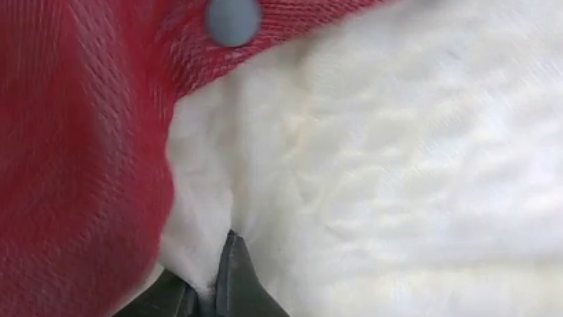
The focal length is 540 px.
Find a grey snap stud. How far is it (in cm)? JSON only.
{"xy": [233, 17], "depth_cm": 11.4}
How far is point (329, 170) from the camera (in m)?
0.131
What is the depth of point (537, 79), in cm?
11.9
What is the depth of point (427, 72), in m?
0.120
